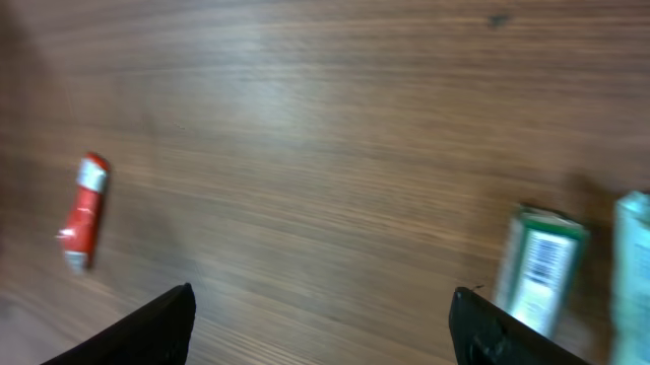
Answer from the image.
<question>If you measured from the camera, how much farther would point [47, 329] be than point [249, 335]?</question>
<answer>15.7 cm</answer>
<question>If you measured from the camera, how much farther would point [161, 49] be than point [496, 81]?</question>
<answer>9.2 cm</answer>
<question>If you measured from the camera, how much farther would point [50, 273] be than point [578, 318]?</question>
<answer>23.2 cm</answer>
<question>For this image, determine the depth of point [156, 269].</question>
<answer>33.5 cm</answer>
